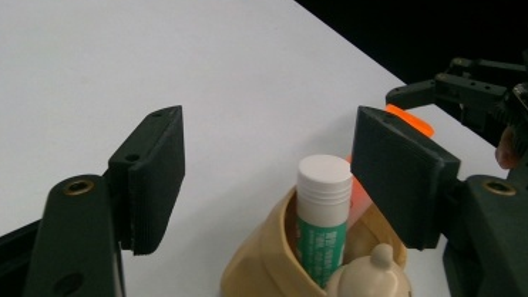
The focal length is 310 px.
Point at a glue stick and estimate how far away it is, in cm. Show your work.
Position in the image: (325, 174)
Endpoints: (298, 220), (346, 220)
Size in the image = 346 - 298 = 48 px
True size ≈ 2.3 cm
Distance = focal length · true size / size in the image = 310 · 2.3 / 48 = 14.9 cm
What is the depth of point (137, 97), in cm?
27.4
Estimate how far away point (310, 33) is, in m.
0.498
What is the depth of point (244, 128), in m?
0.294
